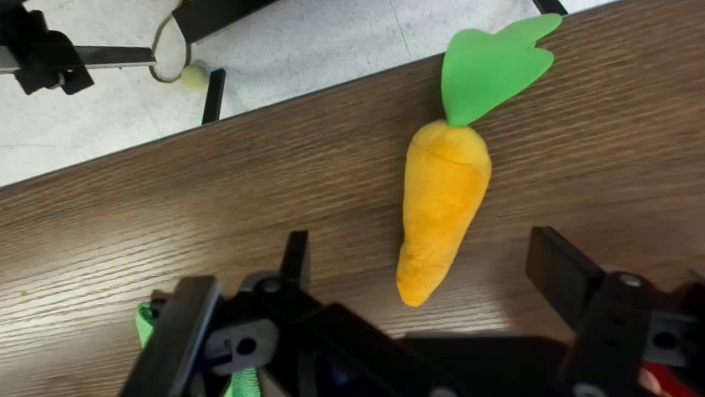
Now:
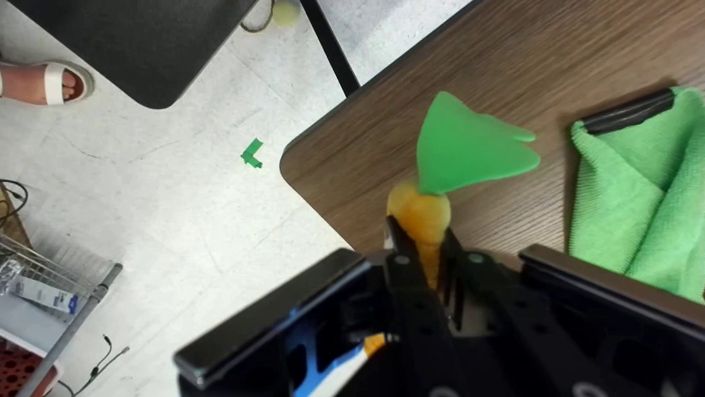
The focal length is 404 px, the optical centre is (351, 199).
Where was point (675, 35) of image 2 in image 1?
[224, 257]
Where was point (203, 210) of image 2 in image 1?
hidden
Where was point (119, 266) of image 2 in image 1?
out of view
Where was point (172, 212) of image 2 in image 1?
hidden
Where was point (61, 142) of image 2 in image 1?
out of view
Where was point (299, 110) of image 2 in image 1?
hidden
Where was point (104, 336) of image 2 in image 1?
out of view
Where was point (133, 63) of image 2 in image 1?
out of view
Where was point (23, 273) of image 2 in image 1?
out of view
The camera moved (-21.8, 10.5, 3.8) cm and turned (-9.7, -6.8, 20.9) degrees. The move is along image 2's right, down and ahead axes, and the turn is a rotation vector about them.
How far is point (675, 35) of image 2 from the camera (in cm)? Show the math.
In image 1: (224, 257)
Lens distortion: small
With the camera's turn undone = (224, 257) rotated by (9.7, 6.8, -20.9) degrees = (291, 220)
Disparity in x = 291 - 675 = -384 px
Pixels from centre = 291 - 351 = -60 px
Depth = (focal length × move right - pixels from centre × move ahead) / disparity = (404 × (-21.8) - (-60) × 3.8) / (-384) = (-8807.2 - (-228)) / (-384) = -8579.2 / (-384) = 22.3 cm
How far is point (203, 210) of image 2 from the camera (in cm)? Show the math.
In image 1: hidden, so can't triangulate
Depth ≈ 121.5 cm
